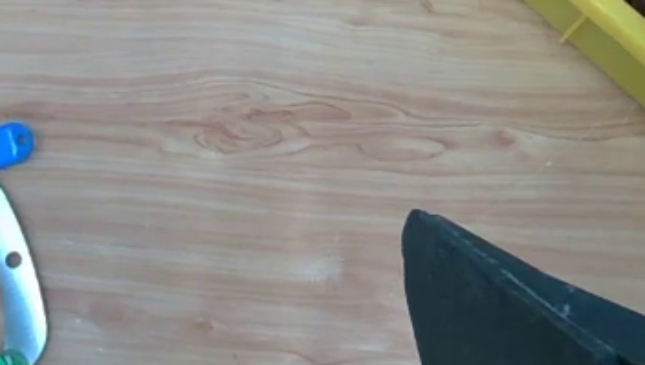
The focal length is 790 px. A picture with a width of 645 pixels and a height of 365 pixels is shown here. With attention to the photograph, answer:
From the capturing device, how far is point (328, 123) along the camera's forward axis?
0.426 metres

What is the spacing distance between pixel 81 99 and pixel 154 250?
0.306 feet

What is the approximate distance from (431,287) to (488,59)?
1.158 feet

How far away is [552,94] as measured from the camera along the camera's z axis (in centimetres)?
44.2

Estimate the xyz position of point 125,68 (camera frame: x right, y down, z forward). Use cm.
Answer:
(-10.9, -6.3, 42.3)

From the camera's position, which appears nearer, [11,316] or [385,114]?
[11,316]

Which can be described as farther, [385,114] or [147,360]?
[385,114]

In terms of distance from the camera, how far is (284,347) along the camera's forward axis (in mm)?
398

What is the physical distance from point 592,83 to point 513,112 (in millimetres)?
45

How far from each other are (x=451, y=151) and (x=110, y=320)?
197 mm

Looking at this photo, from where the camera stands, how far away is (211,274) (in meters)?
0.402

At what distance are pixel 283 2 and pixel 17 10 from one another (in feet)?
0.500

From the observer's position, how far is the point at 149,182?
0.410 meters

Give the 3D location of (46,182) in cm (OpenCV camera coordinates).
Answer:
(-14.8, 0.0, 40.4)

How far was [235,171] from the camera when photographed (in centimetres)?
41.6

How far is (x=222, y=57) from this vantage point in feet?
1.410

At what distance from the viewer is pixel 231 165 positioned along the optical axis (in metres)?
0.416

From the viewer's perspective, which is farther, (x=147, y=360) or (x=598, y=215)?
(x=598, y=215)

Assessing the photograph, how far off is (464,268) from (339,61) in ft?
1.095

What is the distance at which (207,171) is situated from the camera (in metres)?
0.414

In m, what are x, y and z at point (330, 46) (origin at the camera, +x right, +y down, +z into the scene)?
(0.003, -0.075, 0.437)
